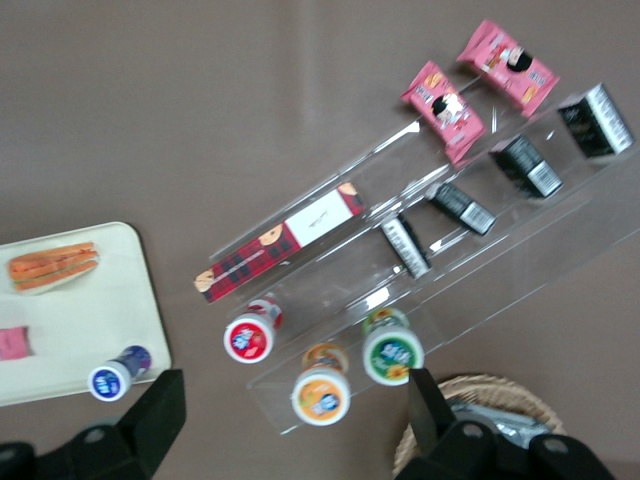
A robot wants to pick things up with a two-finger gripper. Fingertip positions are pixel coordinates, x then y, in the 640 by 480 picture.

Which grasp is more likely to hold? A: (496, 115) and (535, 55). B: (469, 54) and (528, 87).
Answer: A

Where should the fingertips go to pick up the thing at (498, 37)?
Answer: [[476, 96], [529, 50]]

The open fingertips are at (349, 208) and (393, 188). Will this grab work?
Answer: No

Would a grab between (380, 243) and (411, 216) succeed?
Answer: Yes

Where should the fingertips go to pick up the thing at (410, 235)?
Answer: [[385, 254], [423, 231]]

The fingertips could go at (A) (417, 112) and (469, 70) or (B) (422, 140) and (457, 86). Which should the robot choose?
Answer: B

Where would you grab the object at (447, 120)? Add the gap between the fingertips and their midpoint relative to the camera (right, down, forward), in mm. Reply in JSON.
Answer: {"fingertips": [[413, 134], [470, 95]], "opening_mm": 89, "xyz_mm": [158, -169, 517]}

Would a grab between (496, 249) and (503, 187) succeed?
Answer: No

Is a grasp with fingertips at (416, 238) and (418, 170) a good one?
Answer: No

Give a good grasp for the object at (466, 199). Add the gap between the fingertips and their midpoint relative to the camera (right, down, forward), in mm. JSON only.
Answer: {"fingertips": [[442, 224], [468, 189]], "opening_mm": 51, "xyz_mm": [156, -40, 457]}

